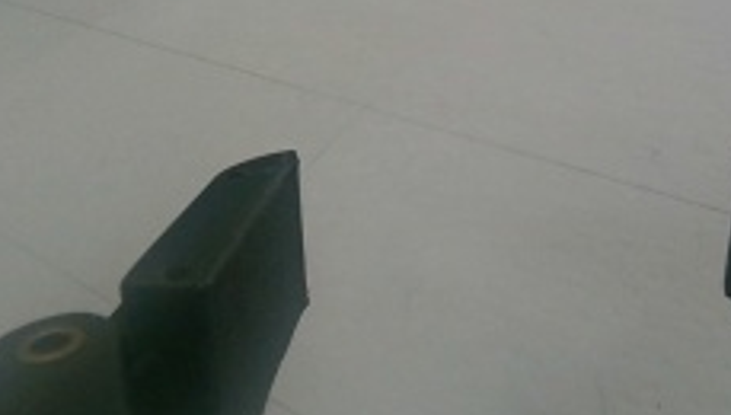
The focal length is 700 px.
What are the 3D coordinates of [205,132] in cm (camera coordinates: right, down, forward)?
(-5.2, -2.5, 23.8)

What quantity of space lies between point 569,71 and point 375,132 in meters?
0.07

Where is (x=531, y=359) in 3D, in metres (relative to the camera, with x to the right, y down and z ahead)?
(0.037, 0.034, 0.153)

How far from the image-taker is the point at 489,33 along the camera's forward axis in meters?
0.24

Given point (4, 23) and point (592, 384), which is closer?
point (592, 384)

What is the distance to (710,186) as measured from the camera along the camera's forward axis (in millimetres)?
171

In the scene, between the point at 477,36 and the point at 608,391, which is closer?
the point at 608,391

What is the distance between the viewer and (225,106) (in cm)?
24.6

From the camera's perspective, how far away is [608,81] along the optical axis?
0.21m

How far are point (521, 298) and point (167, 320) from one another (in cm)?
10.8

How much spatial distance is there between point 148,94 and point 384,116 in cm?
9.4

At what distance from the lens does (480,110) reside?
213 millimetres

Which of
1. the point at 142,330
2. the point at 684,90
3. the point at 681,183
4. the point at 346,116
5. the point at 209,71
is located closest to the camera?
the point at 142,330

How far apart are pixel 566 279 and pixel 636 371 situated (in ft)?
0.09

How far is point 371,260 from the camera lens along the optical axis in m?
0.18

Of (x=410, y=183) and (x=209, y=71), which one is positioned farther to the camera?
(x=209, y=71)

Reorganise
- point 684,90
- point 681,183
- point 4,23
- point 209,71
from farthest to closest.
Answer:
point 4,23, point 209,71, point 684,90, point 681,183

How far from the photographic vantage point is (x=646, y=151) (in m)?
0.18

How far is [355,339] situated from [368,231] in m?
0.03

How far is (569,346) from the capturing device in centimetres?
15.2

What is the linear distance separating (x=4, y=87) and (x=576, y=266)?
23.6 centimetres

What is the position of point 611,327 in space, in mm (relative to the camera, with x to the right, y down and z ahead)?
(56, 27, 153)

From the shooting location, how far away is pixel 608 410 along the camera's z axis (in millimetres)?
141
